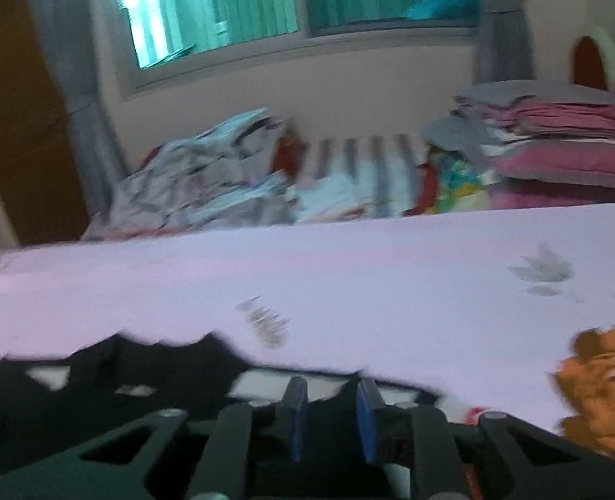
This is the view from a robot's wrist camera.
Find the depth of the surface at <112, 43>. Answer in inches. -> About 61.9 inches.
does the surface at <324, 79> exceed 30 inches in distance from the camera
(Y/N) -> Y.
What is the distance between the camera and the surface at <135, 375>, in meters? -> About 0.266 meters.
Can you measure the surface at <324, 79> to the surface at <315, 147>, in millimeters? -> About 298 millimeters.
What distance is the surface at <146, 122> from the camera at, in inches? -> About 68.0 inches.
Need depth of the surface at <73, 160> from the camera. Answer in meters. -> About 1.791 meters.
